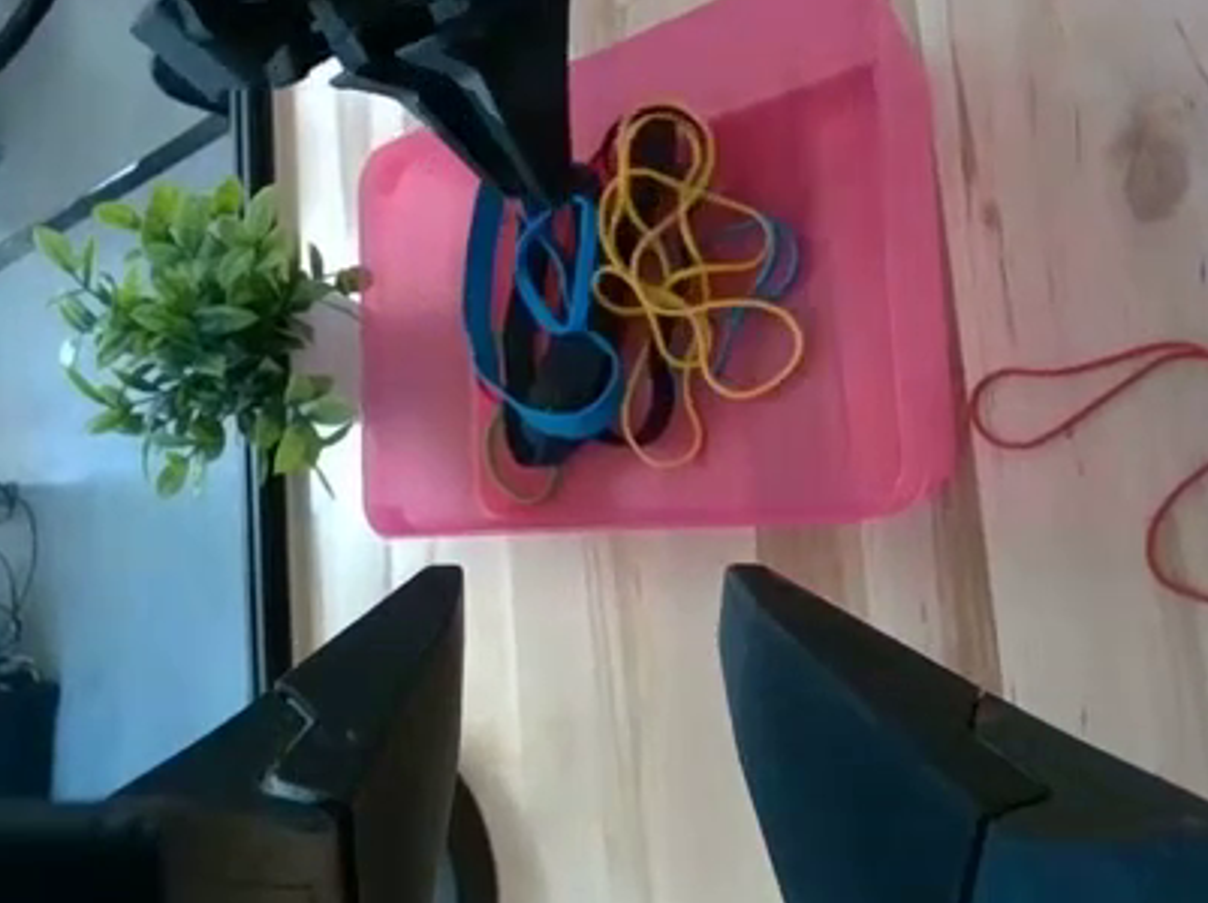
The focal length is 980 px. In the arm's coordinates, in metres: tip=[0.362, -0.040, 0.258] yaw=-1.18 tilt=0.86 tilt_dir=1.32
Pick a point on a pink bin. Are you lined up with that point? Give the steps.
Pink bin: pixel (787, 61)
Where the gripper would land if lowered vertically: (1137, 584)
Offset right in the image ~ -0.099 m
Offset up in the image ~ 0.199 m
Image right, in the arm's axes = (cos(yaw), sin(yaw)) = (cos(-1.18), sin(-1.18)) = (0.381, -0.925)
Image up, in the arm's axes = (-sin(yaw), cos(yaw)) = (0.925, 0.381)
Move = offset right * image right + offset up * image up = -0.099 * (0.381, -0.925) + 0.199 * (0.925, 0.381) = (0.146, 0.167) m
Goal = tip + move = (0.362, -0.040) + (0.146, 0.167) = (0.508, 0.127) m
Distance to move = sqrt(0.146**2 + 0.167**2) = 0.222 m
Lined up (within 0.02 m)? 0.222 >= 0.02, so no
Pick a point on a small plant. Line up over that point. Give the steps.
Small plant: pixel (191, 323)
Where the gripper would land if lowered vertically: (1137, 584)
Offset right in the image ~ -0.338 m
Offset up in the image ~ 0.116 m
Image right, in the arm's axes = (cos(yaw), sin(yaw)) = (cos(-1.18), sin(-1.18)) = (0.381, -0.925)
Image up, in the arm's axes = (-sin(yaw), cos(yaw)) = (0.925, 0.381)
Move = offset right * image right + offset up * image up = -0.338 * (0.381, -0.925) + 0.116 * (0.925, 0.381) = (-0.021, 0.357) m
Goal = tip + move = (0.362, -0.040) + (-0.021, 0.357) = (0.341, 0.317) m
Distance to move = sqrt((-0.021)**2 + 0.357**2) = 0.358 m
Lined up before moving (within 0.02 m)? 0.358 >= 0.02, so no
